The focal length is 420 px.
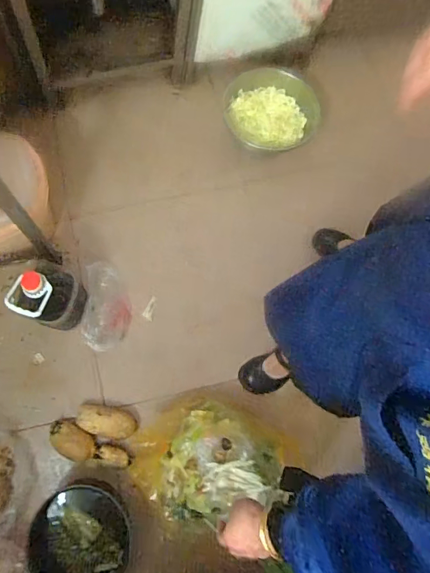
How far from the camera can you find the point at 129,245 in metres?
1.37

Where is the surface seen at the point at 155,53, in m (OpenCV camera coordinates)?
(-0.224, -0.881, 1.446)

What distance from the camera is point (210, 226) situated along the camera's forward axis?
4.927ft

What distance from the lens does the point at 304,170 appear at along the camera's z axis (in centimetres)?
159.8

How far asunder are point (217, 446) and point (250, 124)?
1.03m

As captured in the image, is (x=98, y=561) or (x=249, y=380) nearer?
(x=98, y=561)

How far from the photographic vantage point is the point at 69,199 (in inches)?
49.36

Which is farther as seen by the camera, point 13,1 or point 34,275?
point 13,1

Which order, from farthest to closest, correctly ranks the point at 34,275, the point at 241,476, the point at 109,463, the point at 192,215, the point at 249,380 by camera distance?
1. the point at 192,215
2. the point at 249,380
3. the point at 109,463
4. the point at 241,476
5. the point at 34,275

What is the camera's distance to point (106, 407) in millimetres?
1227

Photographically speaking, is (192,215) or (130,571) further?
(192,215)

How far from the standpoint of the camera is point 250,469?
3.423 ft

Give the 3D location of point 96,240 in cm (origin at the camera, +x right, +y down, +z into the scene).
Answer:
(-39.4, -15.7, 130.4)

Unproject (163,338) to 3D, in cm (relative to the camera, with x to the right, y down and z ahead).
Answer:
(-17.6, 15.4, 134.9)

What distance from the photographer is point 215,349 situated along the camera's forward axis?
55.66 inches

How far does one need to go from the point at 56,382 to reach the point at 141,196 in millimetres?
657

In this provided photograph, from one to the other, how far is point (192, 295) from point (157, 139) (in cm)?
58.5

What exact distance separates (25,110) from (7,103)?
61 mm

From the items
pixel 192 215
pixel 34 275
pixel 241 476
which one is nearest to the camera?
pixel 34 275

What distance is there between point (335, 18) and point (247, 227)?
2.609 feet

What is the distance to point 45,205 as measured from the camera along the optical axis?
3.871 ft

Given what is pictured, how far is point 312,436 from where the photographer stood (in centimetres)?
119.2

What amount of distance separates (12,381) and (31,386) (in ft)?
0.20
